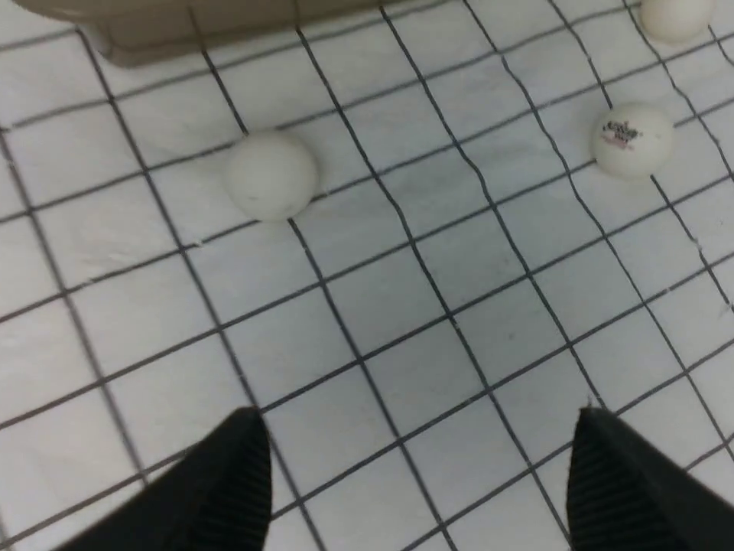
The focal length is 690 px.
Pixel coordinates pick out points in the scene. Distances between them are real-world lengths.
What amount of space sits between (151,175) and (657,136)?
0.831 feet

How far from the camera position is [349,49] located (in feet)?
1.264

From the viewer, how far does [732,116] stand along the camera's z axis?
42.0 centimetres

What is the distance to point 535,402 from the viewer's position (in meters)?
0.325

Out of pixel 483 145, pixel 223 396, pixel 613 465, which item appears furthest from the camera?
pixel 483 145

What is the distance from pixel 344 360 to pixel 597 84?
0.762 ft

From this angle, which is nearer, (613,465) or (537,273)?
(613,465)

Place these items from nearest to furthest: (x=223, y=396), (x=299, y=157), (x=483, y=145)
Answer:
1. (x=223, y=396)
2. (x=299, y=157)
3. (x=483, y=145)

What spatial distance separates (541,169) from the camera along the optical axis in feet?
1.232

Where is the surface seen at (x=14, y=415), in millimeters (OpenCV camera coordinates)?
(-139, 55, 282)

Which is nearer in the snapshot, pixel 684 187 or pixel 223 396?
pixel 223 396

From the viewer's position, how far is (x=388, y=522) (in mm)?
294

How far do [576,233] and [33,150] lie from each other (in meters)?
0.269

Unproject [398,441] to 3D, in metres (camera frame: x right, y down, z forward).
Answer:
(0.014, 0.074, 0.307)

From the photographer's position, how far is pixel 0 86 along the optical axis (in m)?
0.340

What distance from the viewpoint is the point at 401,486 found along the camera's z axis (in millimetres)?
300

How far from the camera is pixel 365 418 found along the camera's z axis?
308 millimetres

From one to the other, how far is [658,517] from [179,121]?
0.314m

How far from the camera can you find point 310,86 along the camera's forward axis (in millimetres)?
371

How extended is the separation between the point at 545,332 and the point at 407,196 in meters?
0.098

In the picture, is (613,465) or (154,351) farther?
(154,351)

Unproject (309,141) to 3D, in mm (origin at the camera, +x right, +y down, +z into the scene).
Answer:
(-29, -69, 357)

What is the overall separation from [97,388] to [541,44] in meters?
0.309
